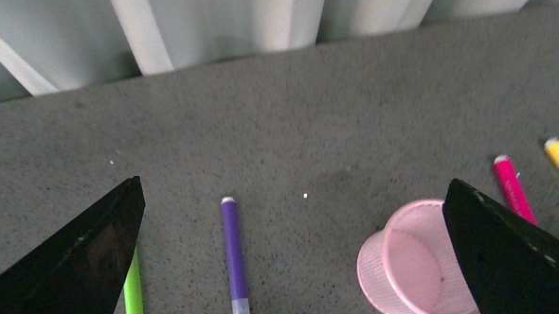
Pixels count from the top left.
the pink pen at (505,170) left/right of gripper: right
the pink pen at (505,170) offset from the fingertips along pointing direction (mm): 249
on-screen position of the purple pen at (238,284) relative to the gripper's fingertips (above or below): below
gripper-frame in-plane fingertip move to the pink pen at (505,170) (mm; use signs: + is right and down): [267, 191]
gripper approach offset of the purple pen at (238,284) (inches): 5.7
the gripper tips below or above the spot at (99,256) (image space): above
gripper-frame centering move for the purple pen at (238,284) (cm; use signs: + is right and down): [-2.5, 24.1]
